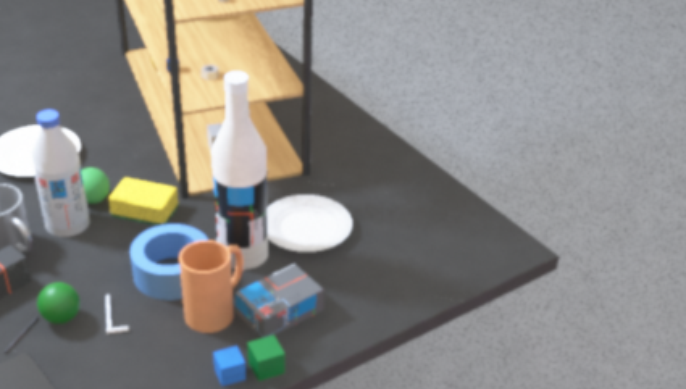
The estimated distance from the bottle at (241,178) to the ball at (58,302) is 1 foot.
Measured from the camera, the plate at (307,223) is 5 feet away.
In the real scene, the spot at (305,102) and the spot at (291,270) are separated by 1 foot, point to point.
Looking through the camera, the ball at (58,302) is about 4 feet away.
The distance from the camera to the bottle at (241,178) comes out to 4 feet.
